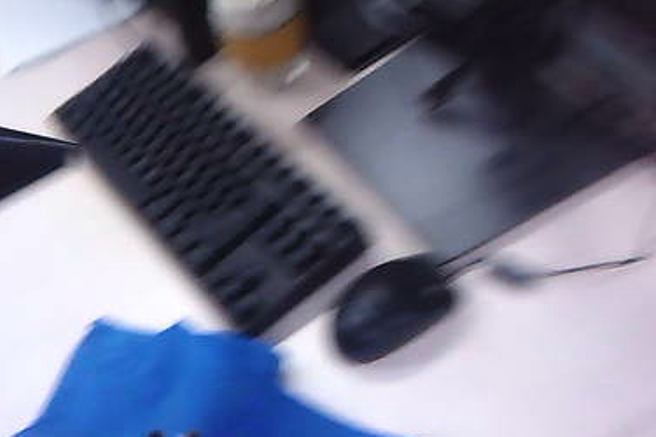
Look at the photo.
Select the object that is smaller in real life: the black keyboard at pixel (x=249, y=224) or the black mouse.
The black mouse.
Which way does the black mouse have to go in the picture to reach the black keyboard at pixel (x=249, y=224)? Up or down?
Up.
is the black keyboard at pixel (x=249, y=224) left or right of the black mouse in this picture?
Left.
